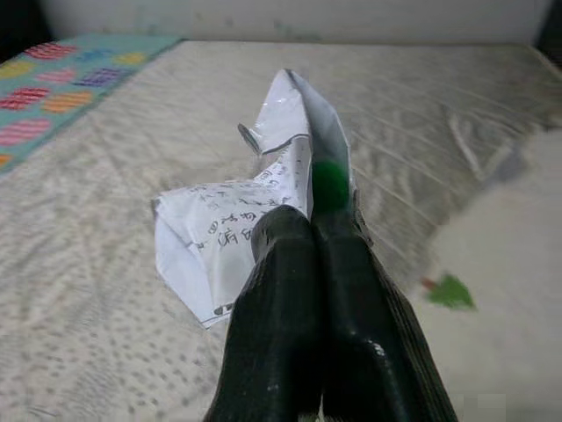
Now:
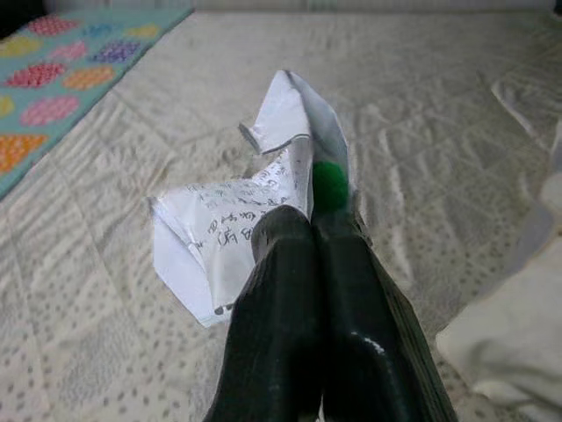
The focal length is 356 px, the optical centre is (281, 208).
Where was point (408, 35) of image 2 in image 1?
[382, 66]
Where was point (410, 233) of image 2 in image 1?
hidden
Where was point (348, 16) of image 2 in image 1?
[329, 46]
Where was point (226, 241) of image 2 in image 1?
moved
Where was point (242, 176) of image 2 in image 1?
hidden
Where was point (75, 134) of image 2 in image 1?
[37, 155]
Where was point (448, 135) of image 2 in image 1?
[390, 169]
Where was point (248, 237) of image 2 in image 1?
moved
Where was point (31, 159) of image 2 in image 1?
out of view
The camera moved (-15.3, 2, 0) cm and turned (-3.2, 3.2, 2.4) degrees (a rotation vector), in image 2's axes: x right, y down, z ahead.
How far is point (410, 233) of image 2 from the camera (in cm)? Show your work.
In image 1: hidden, so can't triangulate
Depth by eye ≈ 49.8 cm
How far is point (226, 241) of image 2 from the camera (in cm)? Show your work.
In image 1: it moved, so can't triangulate
Depth by eye ≈ 12.4 cm
